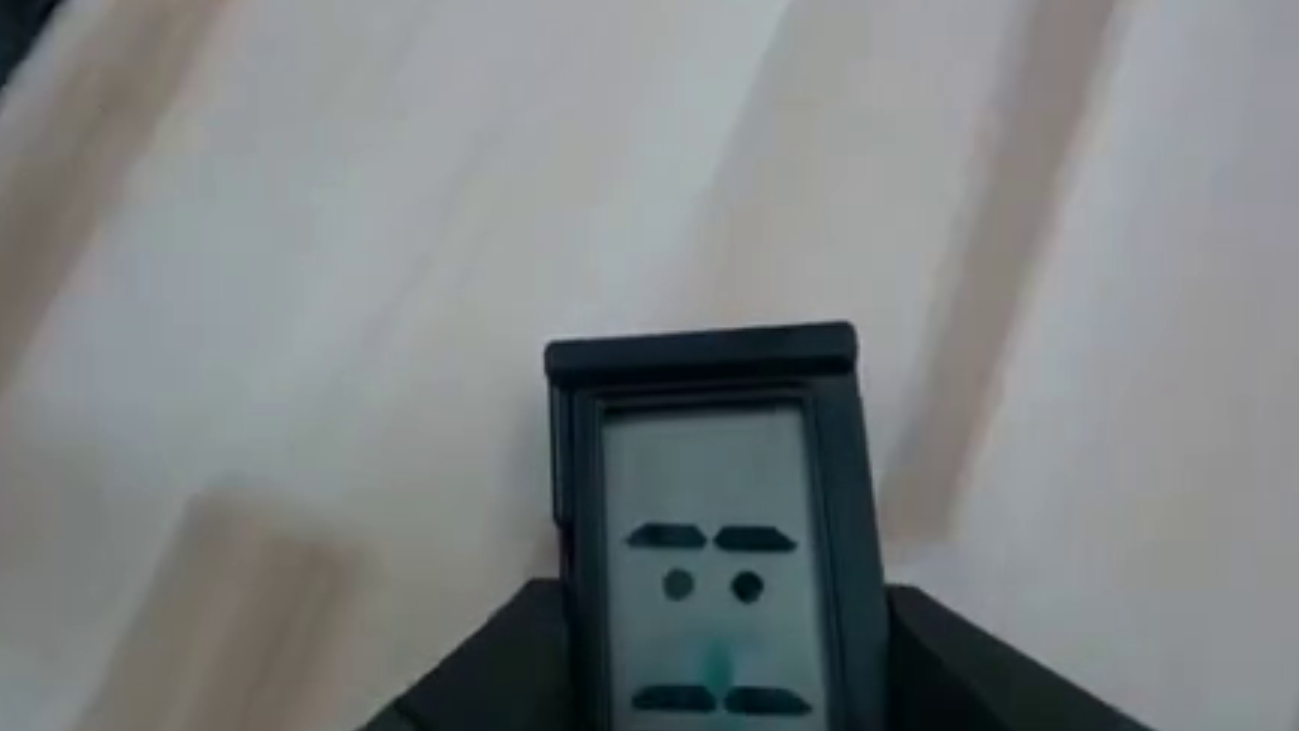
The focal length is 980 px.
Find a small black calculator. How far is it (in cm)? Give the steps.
Position in the image: (717, 624)
Edge pixels: (571, 644), (889, 629)
Apparent size = sqrt((889 - 571)^2 + (644 - 629)^2) = 318 px
Physical size: about 3.0 cm
Distance = focal length * physical size / apparent size = 980 * 3.0 / 318 = 9.2 cm
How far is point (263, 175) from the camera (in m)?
0.129
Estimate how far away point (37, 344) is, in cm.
12.4
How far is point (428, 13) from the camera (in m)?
0.135
